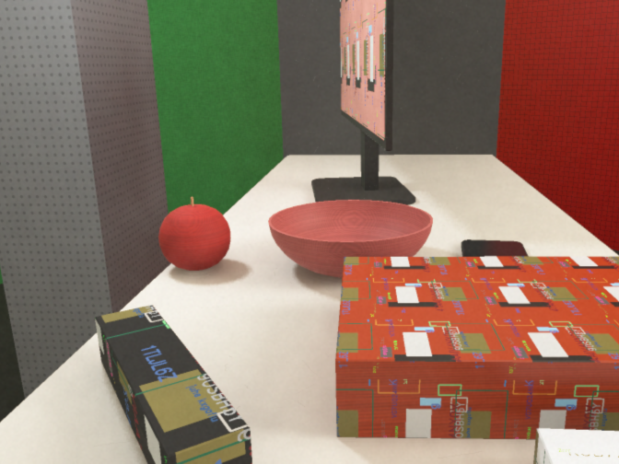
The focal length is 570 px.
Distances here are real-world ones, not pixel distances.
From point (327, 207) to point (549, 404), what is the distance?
433 millimetres

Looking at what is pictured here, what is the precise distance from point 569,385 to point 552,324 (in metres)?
0.052

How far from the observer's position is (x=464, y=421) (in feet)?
1.127

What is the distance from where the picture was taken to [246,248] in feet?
2.427

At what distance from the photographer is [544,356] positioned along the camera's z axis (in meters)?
0.333

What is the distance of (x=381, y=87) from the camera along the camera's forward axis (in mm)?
733

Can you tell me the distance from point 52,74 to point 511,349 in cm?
130.8

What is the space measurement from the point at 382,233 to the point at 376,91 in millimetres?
206

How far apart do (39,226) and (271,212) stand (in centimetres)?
81.7

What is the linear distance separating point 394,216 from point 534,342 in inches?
14.59

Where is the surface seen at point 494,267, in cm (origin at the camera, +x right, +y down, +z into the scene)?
(15.9, 3.0, 48.4)

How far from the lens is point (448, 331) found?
0.369 meters

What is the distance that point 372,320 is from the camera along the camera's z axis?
38.9 cm

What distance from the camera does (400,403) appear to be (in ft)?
1.128

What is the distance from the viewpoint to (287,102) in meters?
1.485

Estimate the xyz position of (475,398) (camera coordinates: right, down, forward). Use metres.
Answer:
(0.100, 0.100, 0.338)

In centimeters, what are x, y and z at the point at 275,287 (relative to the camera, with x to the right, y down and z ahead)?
(-3.5, 5.8, 60.3)

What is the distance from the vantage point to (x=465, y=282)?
45.3cm
